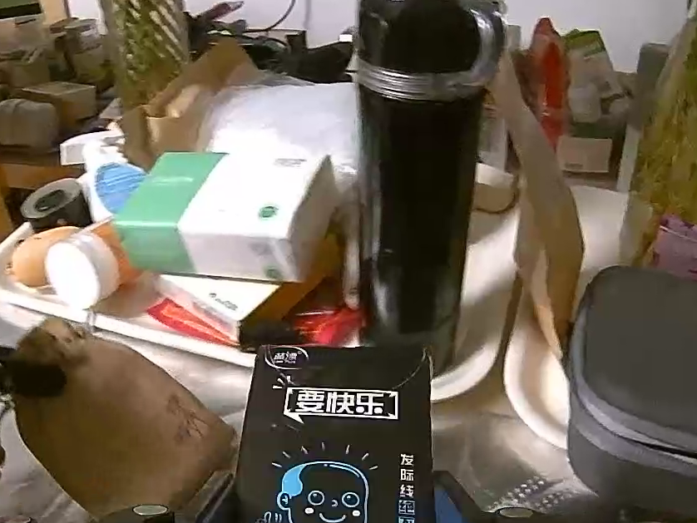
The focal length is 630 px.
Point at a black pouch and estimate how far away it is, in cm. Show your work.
Location: (334, 488)
Opposite edges: (238, 461), (430, 469)
Size in pixels = √((430 - 238)² + (469 - 461)²) = 192 px
True size ≈ 4.0 cm
Distance from the camera = focal length × true size / size in pixels = 630 × 4.0 / 192 = 13.1 cm
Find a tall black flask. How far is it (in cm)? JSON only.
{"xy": [427, 38], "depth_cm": 25.0}
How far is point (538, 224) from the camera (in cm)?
37.0
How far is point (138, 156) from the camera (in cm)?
54.2
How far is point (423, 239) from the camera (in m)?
0.328
